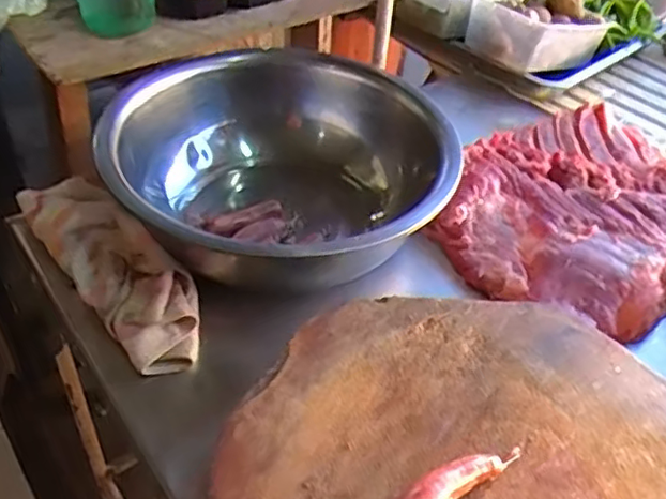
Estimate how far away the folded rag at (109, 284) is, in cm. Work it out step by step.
Edge pixels: (56, 184), (194, 363)
Actual size: about 23.4 cm
Size in the image = sqrt((194 - 56)^2 + (363 - 184)^2) = 226 px
Focal length: about 690 px
Distance = focal length * actual size / size in the image = 690 * 23.4 / 226 = 71.4 cm
